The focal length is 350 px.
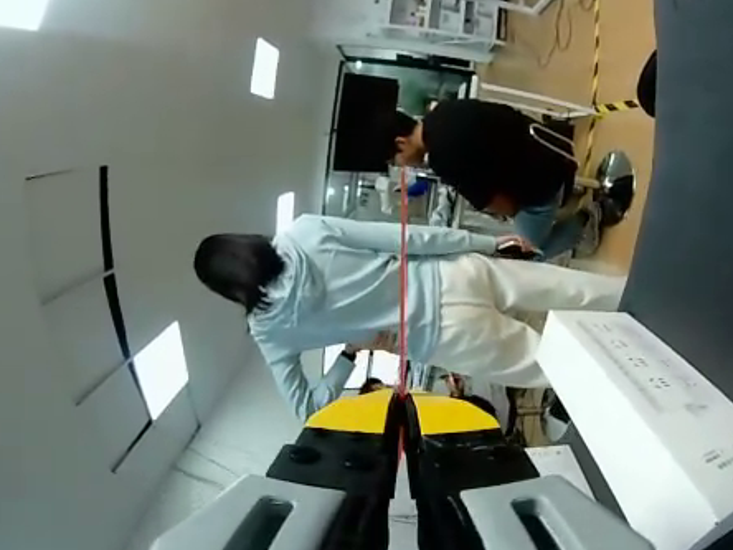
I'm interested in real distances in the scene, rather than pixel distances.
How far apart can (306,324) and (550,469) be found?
66.9 centimetres

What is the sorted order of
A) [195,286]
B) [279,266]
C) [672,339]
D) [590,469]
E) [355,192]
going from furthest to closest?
[355,192]
[195,286]
[279,266]
[590,469]
[672,339]

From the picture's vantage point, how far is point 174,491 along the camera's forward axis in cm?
208.1

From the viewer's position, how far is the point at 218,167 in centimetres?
278.2

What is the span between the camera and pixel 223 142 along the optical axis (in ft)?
9.049

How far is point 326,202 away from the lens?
19.930ft

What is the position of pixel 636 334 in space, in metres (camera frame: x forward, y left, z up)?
(0.263, -0.261, -0.066)

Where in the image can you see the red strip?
[403,286]

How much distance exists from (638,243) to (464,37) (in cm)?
424.9

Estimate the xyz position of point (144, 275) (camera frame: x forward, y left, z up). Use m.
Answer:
(2.035, 1.526, -0.036)

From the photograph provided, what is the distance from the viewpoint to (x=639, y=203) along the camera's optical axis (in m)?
1.140

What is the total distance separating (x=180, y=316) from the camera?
8.375ft

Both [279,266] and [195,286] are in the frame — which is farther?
[195,286]

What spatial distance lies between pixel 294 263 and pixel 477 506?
0.840m

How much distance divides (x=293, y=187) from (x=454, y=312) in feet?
14.004

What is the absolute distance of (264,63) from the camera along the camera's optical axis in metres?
3.040

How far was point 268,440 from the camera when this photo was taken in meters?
2.877
